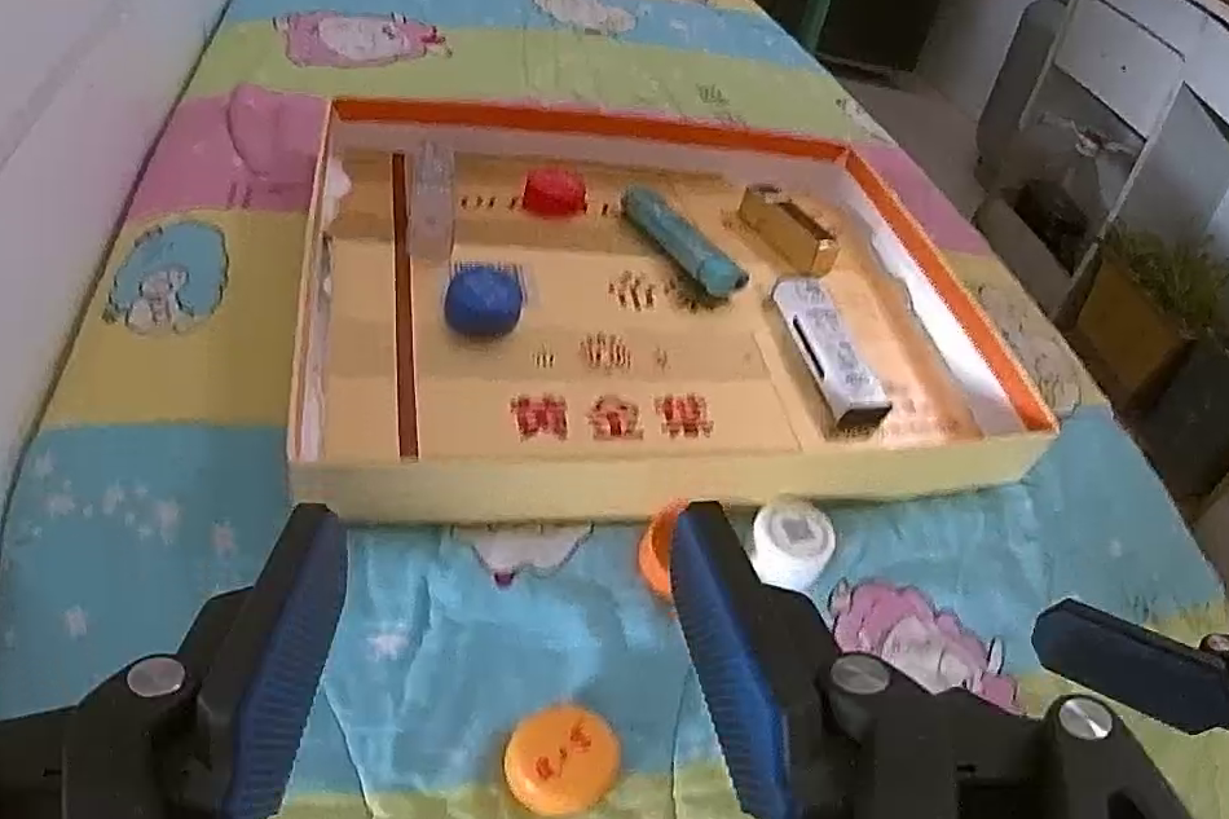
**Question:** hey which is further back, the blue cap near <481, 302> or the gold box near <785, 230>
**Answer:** The gold box is the more distant one.

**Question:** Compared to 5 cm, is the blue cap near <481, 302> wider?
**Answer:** No.

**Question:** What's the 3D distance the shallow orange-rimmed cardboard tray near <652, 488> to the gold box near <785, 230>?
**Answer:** My estimate is 19.3 cm.

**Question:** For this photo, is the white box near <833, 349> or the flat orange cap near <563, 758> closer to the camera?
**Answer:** The flat orange cap is the nearer one.

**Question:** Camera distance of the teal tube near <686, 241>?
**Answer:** Maybe 35.8 cm.

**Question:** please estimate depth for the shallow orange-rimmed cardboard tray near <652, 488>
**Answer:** It's about 24.7 cm away.

